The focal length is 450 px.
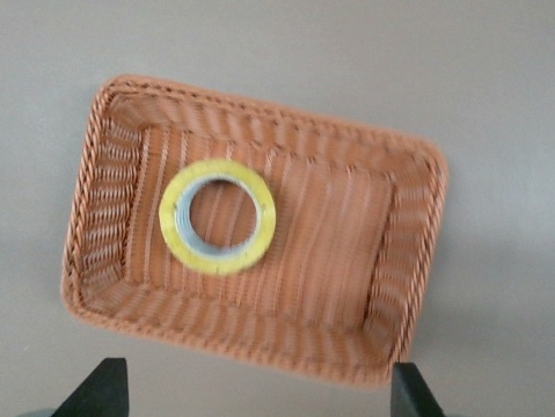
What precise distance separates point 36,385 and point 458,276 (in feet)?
1.603

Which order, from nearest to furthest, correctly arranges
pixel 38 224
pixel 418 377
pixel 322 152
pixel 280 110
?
pixel 418 377
pixel 280 110
pixel 322 152
pixel 38 224

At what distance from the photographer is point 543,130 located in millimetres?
473

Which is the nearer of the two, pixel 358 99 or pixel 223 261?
pixel 223 261

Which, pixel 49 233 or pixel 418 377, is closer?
pixel 418 377

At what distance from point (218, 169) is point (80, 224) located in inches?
5.66

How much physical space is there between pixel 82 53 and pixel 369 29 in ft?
1.011

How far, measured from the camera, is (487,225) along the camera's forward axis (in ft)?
1.577

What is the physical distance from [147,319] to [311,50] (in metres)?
0.326

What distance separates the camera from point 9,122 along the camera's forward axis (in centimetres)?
49.6

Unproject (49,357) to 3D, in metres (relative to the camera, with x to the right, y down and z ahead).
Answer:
(-0.258, 0.168, 0.507)

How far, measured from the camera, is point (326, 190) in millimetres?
479

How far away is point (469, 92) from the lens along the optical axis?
18.69 inches

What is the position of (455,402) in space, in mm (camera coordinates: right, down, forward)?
(199, 217, 489)

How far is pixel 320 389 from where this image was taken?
1.626 ft

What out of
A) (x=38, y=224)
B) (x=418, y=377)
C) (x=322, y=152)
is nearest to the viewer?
(x=418, y=377)

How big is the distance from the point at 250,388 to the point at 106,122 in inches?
12.65

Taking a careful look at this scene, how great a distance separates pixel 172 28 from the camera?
1.590ft

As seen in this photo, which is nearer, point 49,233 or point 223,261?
point 223,261

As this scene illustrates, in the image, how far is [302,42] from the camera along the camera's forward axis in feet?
1.574

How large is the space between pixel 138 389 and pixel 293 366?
7.66 inches

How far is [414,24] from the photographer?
474 millimetres

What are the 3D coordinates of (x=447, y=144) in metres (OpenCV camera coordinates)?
(0.183, -0.069, 0.478)
